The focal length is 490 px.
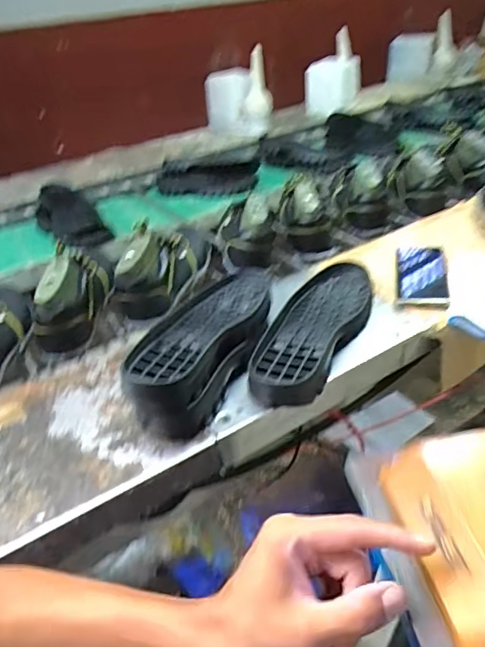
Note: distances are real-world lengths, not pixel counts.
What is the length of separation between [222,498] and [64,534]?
31.83 inches

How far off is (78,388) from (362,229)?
63.5 centimetres

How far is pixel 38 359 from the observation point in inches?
28.40

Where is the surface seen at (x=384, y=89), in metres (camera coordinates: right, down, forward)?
(0.561, -0.922, 1.921)

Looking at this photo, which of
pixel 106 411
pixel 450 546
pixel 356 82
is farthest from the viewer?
pixel 356 82

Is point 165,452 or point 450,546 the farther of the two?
point 165,452

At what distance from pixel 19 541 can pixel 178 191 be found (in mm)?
1066

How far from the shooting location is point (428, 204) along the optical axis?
1.032 m

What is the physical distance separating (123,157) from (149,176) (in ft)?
0.790

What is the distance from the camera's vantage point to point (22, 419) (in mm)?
580

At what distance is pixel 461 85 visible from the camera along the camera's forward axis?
2.149 metres

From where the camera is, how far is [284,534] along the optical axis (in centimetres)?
30.4

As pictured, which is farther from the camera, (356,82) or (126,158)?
(356,82)

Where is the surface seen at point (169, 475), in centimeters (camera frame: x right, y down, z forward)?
(-7.6, 15.7, 50.5)

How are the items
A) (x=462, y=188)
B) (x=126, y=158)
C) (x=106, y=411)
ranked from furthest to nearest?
1. (x=126, y=158)
2. (x=462, y=188)
3. (x=106, y=411)

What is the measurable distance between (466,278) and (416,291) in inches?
2.80

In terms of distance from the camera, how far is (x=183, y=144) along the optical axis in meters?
1.656

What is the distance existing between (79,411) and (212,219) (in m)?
0.644

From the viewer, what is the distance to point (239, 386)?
60.9 centimetres

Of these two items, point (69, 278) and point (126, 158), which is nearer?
point (69, 278)

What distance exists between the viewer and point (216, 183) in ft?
4.225

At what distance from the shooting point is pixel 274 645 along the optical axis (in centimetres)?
28.1

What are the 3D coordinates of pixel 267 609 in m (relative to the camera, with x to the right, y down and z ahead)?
(0.015, 0.169, 0.288)
